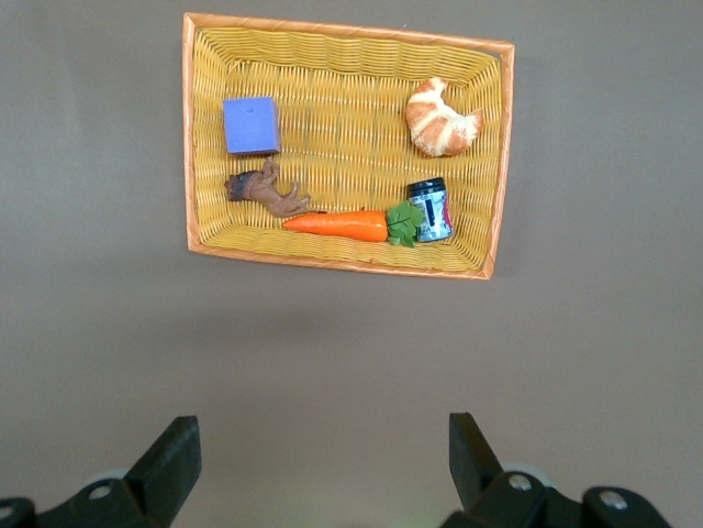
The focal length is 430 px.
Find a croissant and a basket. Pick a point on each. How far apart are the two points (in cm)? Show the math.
Croissant: pixel (443, 132), depth ≈ 52.5 cm
Basket: pixel (341, 81), depth ≈ 56.1 cm
Gap across the image ≈ 15.0 cm
Depth gap = 56.1 - 52.5 = 3.6 cm
Straight-line distance = sqrt(gap across the image^2 + depth gap^2) = sqrt(15.0^2 + 3.6^2) = 15.4 cm
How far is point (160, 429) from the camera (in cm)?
64.2
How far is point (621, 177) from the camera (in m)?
0.578
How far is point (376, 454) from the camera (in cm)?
64.6
